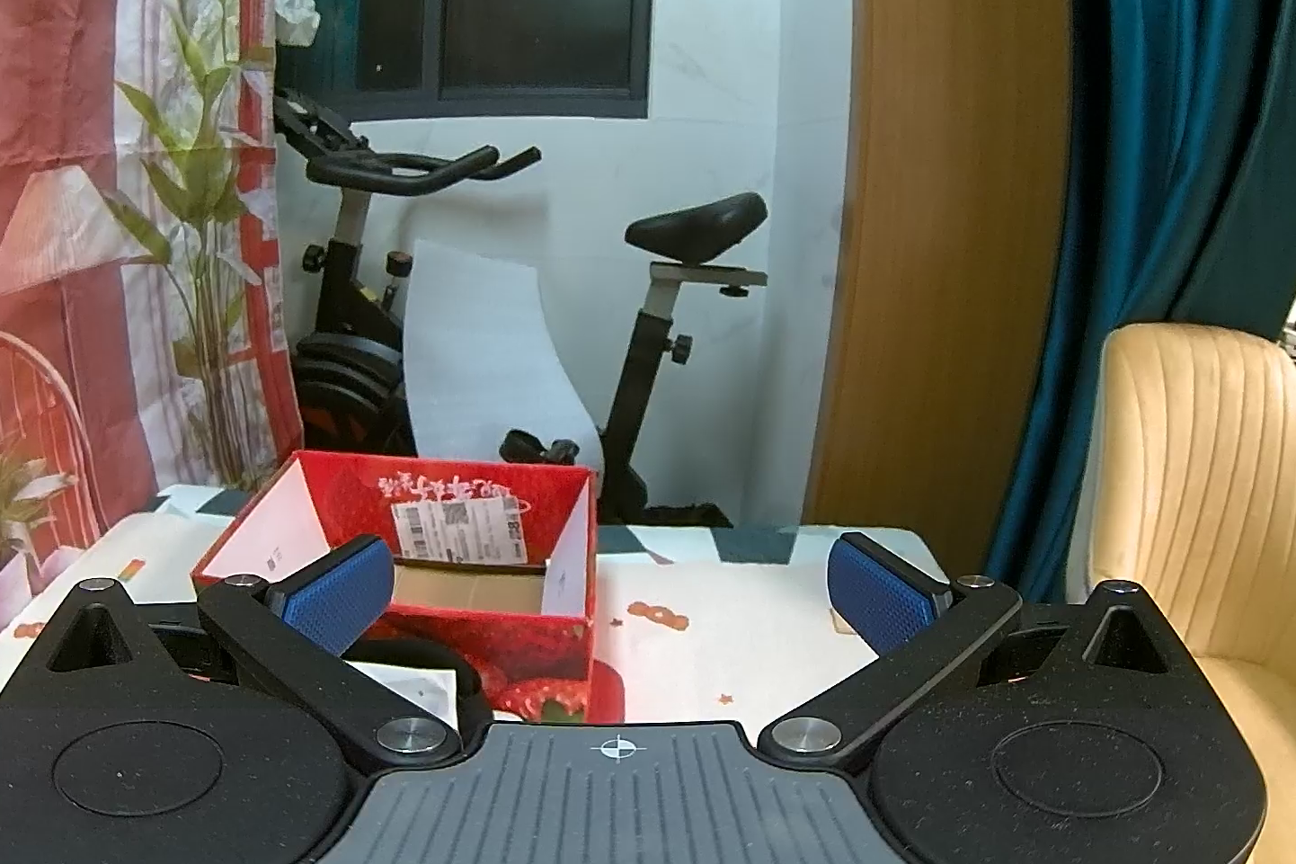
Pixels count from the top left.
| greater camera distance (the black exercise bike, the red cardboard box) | black exercise bike |
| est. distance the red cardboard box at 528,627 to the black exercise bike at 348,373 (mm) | 890 |
